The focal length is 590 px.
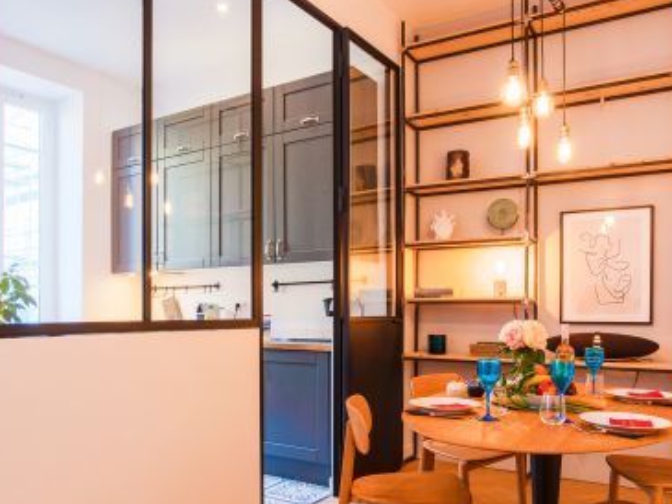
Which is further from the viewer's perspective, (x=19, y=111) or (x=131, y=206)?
(x=19, y=111)

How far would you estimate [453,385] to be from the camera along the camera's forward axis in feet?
8.65

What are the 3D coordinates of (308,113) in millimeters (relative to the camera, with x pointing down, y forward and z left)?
(-880, 3922, 193)

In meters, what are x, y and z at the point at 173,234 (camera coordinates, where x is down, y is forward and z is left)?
(-0.12, 4.27, 1.19)

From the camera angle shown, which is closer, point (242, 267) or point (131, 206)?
point (131, 206)

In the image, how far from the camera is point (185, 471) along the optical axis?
241 cm

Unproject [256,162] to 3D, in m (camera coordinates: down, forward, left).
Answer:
(-0.43, 2.96, 0.40)

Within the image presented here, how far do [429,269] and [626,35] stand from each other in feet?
6.22

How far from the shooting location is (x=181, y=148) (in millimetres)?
4303

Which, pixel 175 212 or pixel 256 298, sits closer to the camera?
pixel 256 298

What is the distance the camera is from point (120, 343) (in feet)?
7.13

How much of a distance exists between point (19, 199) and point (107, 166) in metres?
0.57

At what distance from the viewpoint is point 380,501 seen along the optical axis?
209 cm

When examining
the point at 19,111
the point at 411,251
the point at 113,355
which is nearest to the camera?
the point at 113,355

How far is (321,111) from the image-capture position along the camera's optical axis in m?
3.85

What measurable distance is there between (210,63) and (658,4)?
2.75 metres

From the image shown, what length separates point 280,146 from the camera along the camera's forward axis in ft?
13.2

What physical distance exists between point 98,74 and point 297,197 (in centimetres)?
148

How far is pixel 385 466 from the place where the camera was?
149 inches

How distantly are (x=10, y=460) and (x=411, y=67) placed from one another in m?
3.84

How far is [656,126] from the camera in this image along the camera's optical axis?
154 inches

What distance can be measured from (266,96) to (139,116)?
5.37 feet

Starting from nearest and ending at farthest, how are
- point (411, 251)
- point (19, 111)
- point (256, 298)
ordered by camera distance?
1. point (256, 298)
2. point (19, 111)
3. point (411, 251)
